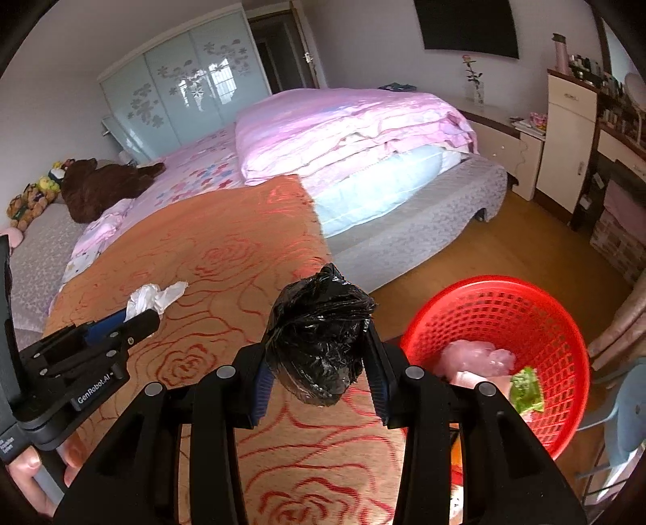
further back: pixel x=243, y=139 or pixel x=176, y=94 ... pixel x=176, y=94
closer: pixel x=253, y=310 or pixel x=357, y=454 ... pixel x=357, y=454
pixel x=428, y=231 depth from viewpoint (centimetres) ... 81.0
